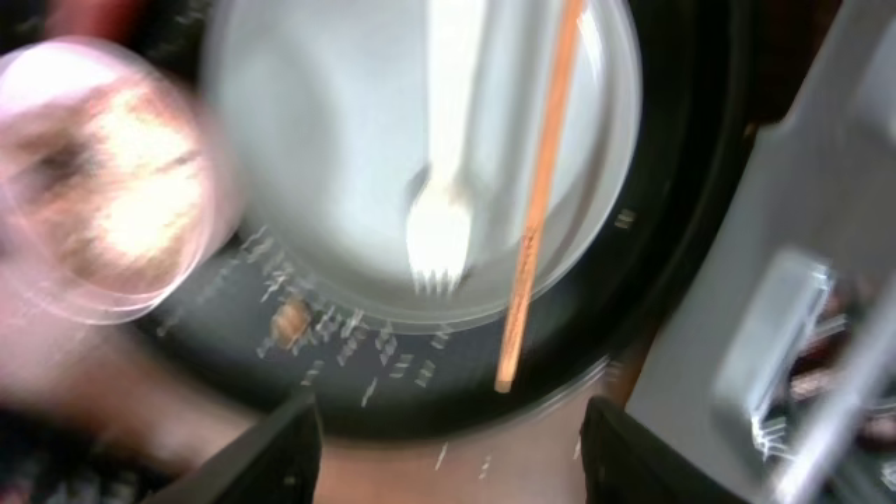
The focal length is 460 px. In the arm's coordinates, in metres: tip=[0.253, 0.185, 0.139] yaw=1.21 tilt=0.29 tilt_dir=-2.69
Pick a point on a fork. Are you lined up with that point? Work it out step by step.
Fork: pixel (447, 182)
Spot straight below the gripper: (503, 262)
Offset right in the picture: about -0.026 m
Offset up in the picture: about 0.038 m
Picture right, in the arm's axes = (cos(yaw), sin(yaw)) = (cos(1.21), sin(1.21)) = (0.353, 0.936)
Picture up, in the arm's axes = (-sin(yaw), cos(yaw)) = (-0.936, 0.353)
Move = offset right * picture right + offset up * picture up = -0.026 * (0.353, 0.936) + 0.038 * (-0.936, 0.353) = (-0.045, -0.011) m
New position = tip + move = (0.253, 0.185) + (-0.045, -0.011) = (0.208, 0.174) m
Length of the move = sqrt((-0.045)^2 + (-0.011)^2) = 0.046 m
Lined up (within 0.02 m)? 0.046 >= 0.02, so no
